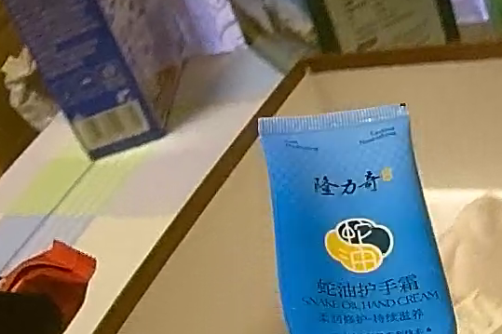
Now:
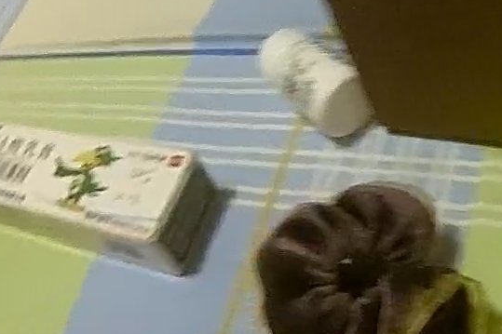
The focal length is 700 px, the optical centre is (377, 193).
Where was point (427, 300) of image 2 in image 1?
out of view
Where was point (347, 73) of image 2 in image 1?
out of view
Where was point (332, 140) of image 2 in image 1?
out of view
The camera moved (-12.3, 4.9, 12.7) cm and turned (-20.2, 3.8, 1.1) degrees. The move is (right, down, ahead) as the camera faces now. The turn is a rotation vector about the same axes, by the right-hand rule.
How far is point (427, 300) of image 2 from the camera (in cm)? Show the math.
In image 1: out of view, so can't triangulate
Estimated depth ≈ 18.7 cm
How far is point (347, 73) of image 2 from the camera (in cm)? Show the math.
In image 1: out of view, so can't triangulate
Estimated depth ≈ 25.0 cm
